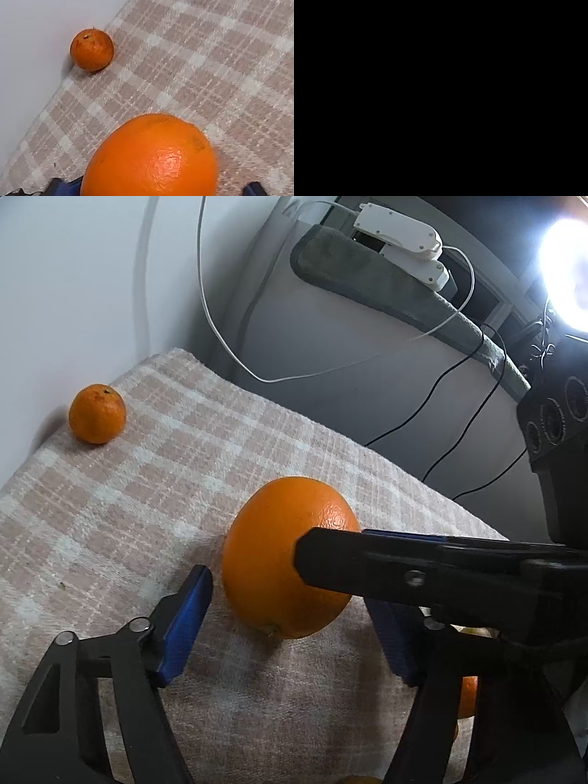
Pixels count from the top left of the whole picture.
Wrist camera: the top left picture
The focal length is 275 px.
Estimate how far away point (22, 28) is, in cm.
21.5
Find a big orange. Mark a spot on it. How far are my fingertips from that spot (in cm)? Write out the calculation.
Where the fingertips would meet: pixel (155, 187), depth ≈ 12.9 cm
Big orange: pixel (149, 176), depth ≈ 11.0 cm
Ahead = object depth - fingertip depth = 11.0 - 12.9 = -1.9 cm
Right of the fingertips ≈ -0.3 cm
Down from the fingertips ≈ -1.0 cm
Straight-line distance = √(ahead² + right² + down²) = √((-1.9)² + (-0.3)² + (-1.0)²) = 2.2 cm
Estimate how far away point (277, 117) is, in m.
0.145
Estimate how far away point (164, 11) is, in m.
0.231
